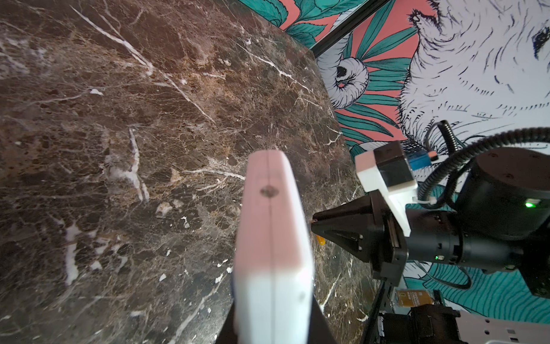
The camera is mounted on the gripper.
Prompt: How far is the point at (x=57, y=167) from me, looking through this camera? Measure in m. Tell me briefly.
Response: From where the picture was taken, the point at (x=57, y=167) is about 0.156 m away.

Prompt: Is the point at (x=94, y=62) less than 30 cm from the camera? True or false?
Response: True.

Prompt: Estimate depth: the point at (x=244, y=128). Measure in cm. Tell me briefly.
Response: The point at (x=244, y=128) sits 32.9 cm from the camera.

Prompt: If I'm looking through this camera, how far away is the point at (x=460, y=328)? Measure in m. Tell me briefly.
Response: Along the camera's viewing axis, the point at (x=460, y=328) is 0.355 m out.

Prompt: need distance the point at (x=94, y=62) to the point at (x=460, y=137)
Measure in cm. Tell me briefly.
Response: distance from the point at (x=94, y=62) to the point at (x=460, y=137) is roughly 78.9 cm

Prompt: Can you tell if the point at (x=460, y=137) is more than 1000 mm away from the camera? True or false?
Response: False.

